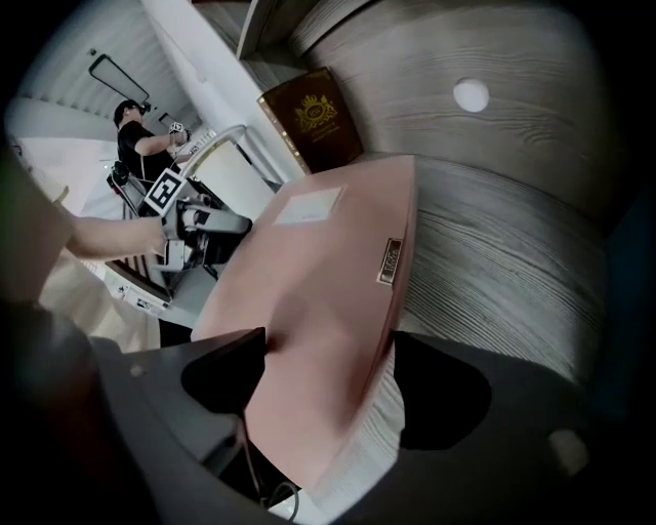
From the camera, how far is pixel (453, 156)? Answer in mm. 192 mm
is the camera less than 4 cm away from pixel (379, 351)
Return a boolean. False
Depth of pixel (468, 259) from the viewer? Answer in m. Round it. 0.13 m
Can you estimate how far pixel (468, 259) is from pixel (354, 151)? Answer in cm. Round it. 35 cm
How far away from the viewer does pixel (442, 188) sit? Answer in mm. 185 mm
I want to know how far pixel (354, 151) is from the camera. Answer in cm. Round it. 34 cm
